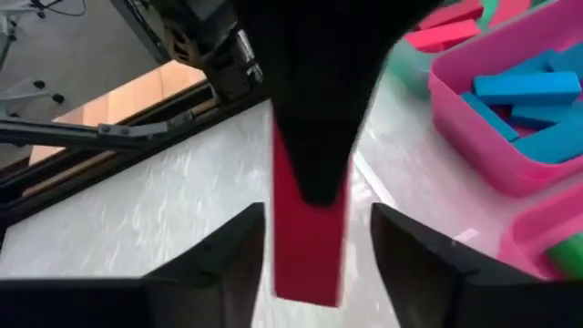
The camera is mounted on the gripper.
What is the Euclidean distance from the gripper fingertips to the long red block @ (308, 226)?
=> 1.0 centimeters.
